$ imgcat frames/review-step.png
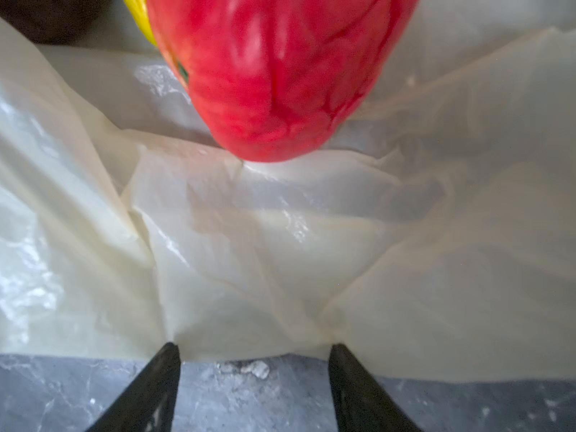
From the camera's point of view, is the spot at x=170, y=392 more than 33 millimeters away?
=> yep
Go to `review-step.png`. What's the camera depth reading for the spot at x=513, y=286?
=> Around 126 millimeters.
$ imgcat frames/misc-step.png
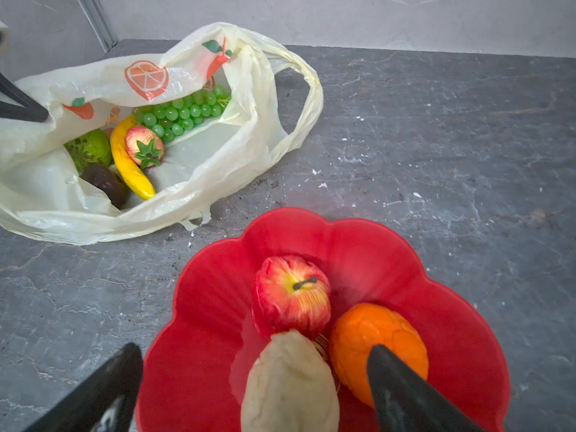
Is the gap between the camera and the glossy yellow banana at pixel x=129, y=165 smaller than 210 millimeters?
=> nope
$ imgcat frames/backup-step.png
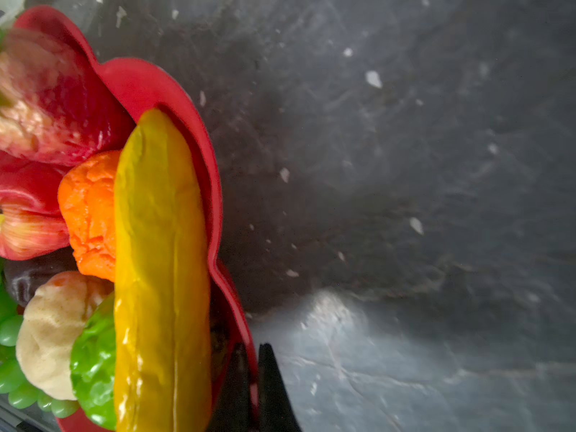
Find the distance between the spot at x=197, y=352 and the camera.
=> Roughly 78 millimeters from the viewpoint.
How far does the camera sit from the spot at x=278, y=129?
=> Its depth is about 117 millimeters.
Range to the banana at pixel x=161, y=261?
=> Maybe 73 millimeters.
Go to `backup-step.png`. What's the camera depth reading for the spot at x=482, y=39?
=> Looks like 89 millimeters.
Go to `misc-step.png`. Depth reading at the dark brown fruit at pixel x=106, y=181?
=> Looks like 279 millimeters.
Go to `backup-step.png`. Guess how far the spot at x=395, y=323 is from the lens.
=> About 115 millimeters from the camera.
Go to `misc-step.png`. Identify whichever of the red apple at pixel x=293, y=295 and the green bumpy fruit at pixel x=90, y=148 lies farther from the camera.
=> That's the green bumpy fruit.
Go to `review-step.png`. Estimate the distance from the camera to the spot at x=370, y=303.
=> Close to 117 millimeters.
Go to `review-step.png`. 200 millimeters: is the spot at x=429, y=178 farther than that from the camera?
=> nope
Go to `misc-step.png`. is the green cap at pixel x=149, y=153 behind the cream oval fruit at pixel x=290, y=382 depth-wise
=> yep
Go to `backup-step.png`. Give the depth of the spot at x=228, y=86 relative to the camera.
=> 122 millimeters.
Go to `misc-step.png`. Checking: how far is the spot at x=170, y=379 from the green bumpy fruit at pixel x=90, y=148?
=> The distance is about 310 millimeters.
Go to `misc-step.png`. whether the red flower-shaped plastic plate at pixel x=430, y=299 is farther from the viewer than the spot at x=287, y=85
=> nope
